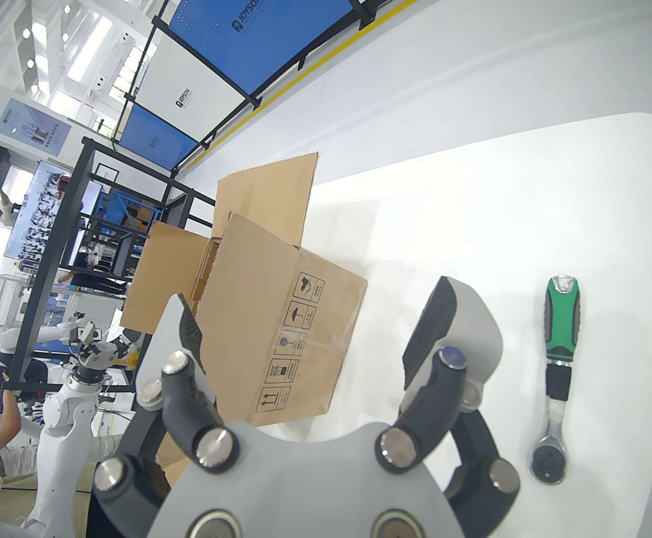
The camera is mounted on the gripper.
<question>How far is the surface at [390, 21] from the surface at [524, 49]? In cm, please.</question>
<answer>109.2 centimeters</answer>
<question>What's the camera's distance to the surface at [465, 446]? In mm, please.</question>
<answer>76 millimeters</answer>
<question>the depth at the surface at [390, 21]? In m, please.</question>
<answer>1.600 meters</answer>
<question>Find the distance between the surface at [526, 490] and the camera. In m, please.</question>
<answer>0.227 meters</answer>
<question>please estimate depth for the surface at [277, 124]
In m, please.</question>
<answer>2.318 meters</answer>
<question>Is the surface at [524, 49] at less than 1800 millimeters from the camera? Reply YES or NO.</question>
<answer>YES</answer>
